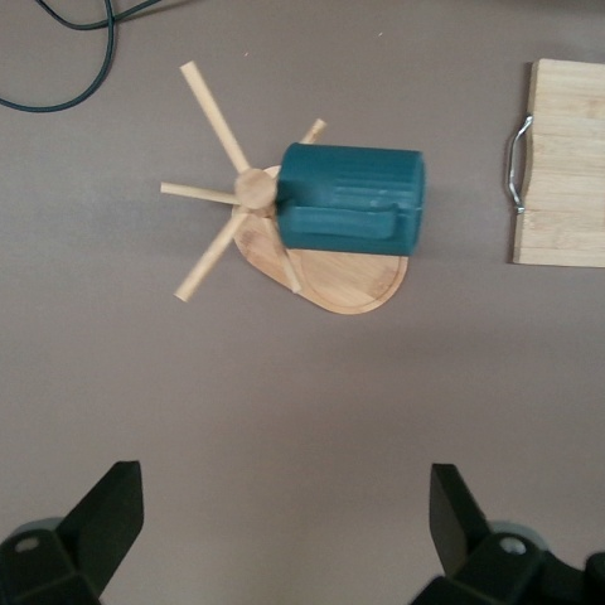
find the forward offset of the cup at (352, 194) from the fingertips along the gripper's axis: approx. 18.6 cm
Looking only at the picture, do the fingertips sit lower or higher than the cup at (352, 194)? lower
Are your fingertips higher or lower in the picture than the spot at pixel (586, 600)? higher
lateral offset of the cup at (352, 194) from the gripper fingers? right 3.5 cm
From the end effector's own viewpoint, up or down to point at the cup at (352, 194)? up
